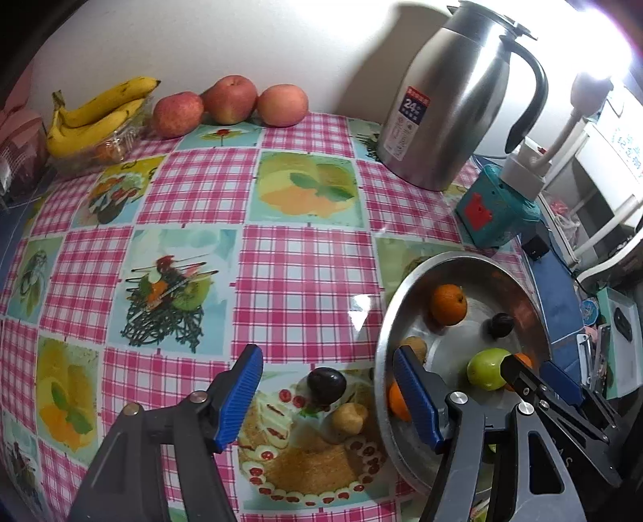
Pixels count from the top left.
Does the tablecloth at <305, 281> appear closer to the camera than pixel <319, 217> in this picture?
yes
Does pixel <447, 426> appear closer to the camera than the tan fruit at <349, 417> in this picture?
yes
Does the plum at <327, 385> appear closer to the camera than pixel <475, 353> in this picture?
yes
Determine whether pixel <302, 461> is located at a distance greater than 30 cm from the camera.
no
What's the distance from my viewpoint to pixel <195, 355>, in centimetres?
approximately 16.5 cm
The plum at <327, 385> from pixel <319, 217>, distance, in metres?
approximately 0.158 m
